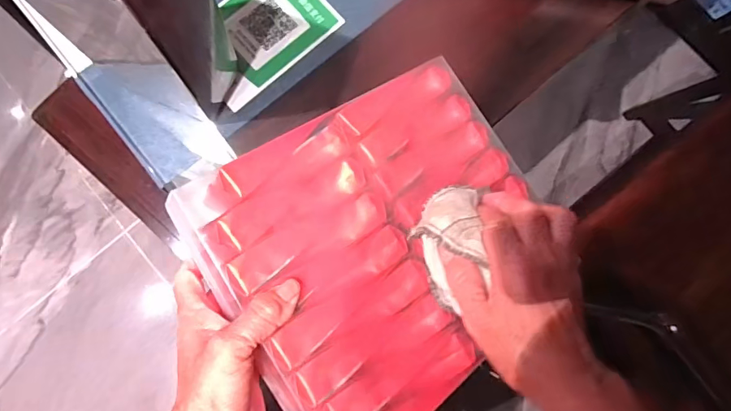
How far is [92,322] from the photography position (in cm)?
105.3

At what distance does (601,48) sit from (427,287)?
3.900ft

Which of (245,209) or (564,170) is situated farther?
(564,170)

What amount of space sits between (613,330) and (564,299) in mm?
607

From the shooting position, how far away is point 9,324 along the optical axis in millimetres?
1035

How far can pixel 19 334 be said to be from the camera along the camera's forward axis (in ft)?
3.401

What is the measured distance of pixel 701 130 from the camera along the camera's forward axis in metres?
0.845

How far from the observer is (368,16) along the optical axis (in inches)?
19.58

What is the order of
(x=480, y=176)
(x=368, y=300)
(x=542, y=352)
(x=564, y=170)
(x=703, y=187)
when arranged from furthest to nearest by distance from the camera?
(x=564, y=170) > (x=703, y=187) > (x=480, y=176) > (x=368, y=300) > (x=542, y=352)

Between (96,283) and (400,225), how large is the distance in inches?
37.55

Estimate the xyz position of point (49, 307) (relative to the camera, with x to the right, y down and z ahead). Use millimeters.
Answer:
(-730, 235, 1046)

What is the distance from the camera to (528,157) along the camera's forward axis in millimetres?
1191

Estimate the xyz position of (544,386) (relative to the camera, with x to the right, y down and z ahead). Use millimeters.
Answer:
(103, 105, 299)

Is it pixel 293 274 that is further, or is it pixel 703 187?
pixel 703 187

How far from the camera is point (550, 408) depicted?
29.8 centimetres

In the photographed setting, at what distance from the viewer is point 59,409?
3.441ft

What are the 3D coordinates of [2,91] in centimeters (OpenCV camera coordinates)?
(-91.4, -28.6, 108.9)

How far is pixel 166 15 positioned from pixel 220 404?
0.233m

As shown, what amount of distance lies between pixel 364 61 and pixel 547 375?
1.127 ft

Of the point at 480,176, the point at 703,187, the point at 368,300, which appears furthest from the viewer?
the point at 703,187

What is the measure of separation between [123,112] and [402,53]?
299mm

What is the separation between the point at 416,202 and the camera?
38.4 cm
